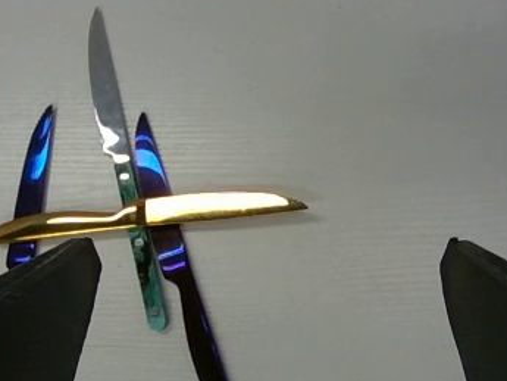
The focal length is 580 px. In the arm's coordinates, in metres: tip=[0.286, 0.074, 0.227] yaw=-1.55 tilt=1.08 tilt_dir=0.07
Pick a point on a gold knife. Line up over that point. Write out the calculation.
Gold knife: pixel (180, 209)
Where the gripper would land: (301, 281)
Error right in the image ≈ -0.078 m
Error up in the image ≈ 0.047 m
Image right, in the arm's axes = (cos(yaw), sin(yaw)) = (cos(-1.55), sin(-1.55)) = (0.021, -1.000)
Image up, in the arm's axes = (-sin(yaw), cos(yaw)) = (1.000, 0.021)
Move = error right × image right + error up × image up = -0.078 × (0.021, -1.000) + 0.047 × (1.000, 0.021) = (0.045, 0.079) m
Target = tip + move = (0.286, 0.074) + (0.045, 0.079) = (0.331, 0.153) m
Length of the move = √(0.045² + 0.079²) = 0.091 m
Lined up to begin with (within 0.02 m)? 0.091 ≥ 0.02, so no
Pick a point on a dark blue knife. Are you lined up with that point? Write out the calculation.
Dark blue knife: pixel (168, 236)
Where the gripper would land: (301, 281)
Error right in the image ≈ -0.086 m
Error up in the image ≈ 0.030 m
Image right, in the arm's axes = (cos(yaw), sin(yaw)) = (cos(-1.55), sin(-1.55)) = (0.021, -1.000)
Image up, in the arm's axes = (-sin(yaw), cos(yaw)) = (1.000, 0.021)
Move = error right × image right + error up × image up = -0.086 × (0.021, -1.000) + 0.030 × (1.000, 0.021) = (0.028, 0.087) m
Target = tip + move = (0.286, 0.074) + (0.028, 0.087) = (0.314, 0.161) m
Length of the move = √(0.028² + 0.087²) = 0.091 m
Lined up (within 0.02 m)? 0.091 ≥ 0.02, so no
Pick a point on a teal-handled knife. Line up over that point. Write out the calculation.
Teal-handled knife: pixel (105, 91)
Where the gripper would land: (301, 281)
Error right in the image ≈ -0.136 m
Error up in the image ≈ 0.132 m
Image right, in the arm's axes = (cos(yaw), sin(yaw)) = (cos(-1.55), sin(-1.55)) = (0.021, -1.000)
Image up, in the arm's axes = (-sin(yaw), cos(yaw)) = (1.000, 0.021)
Move = error right × image right + error up × image up = -0.136 × (0.021, -1.000) + 0.132 × (1.000, 0.021) = (0.129, 0.139) m
Target = tip + move = (0.286, 0.074) + (0.129, 0.139) = (0.415, 0.213) m
Length of the move = √(0.129² + 0.139²) = 0.190 m
Lined up to begin with (within 0.02 m)? 0.190 ≥ 0.02, so no
